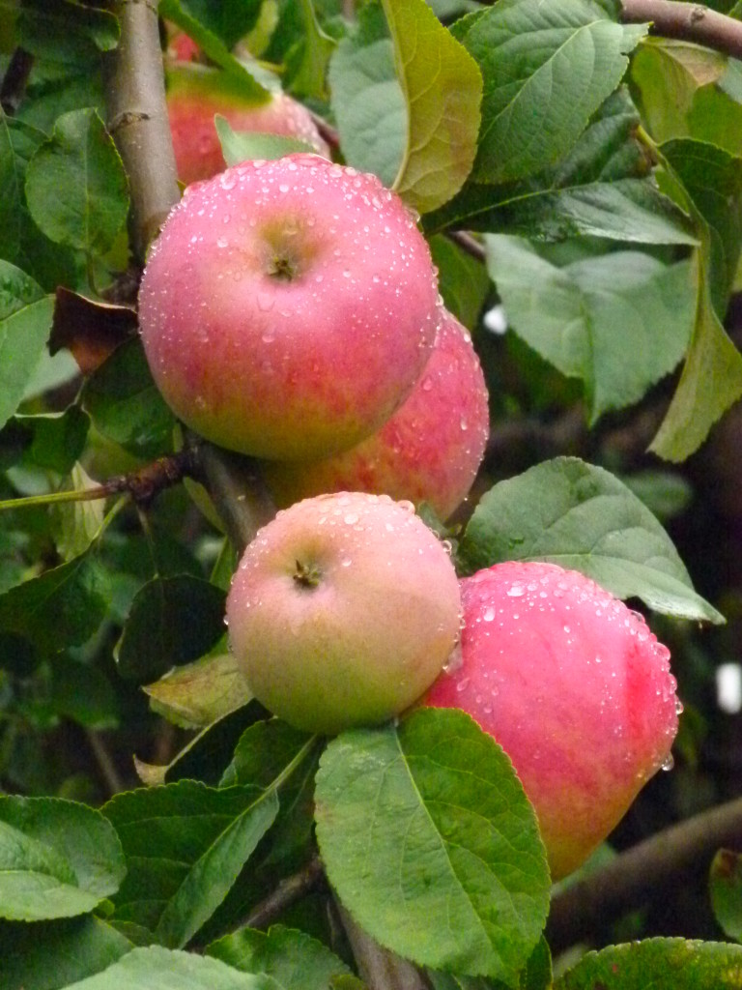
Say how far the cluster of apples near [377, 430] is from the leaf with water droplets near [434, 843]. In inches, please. 4.7 inches
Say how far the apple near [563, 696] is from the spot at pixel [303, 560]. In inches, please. 2.8 inches
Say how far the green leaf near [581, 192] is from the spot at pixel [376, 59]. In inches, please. 4.0 inches
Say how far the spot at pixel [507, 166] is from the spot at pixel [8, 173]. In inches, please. 5.5 inches
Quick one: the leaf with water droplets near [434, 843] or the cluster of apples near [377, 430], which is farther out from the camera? the cluster of apples
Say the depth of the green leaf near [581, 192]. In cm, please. 59.9 centimeters
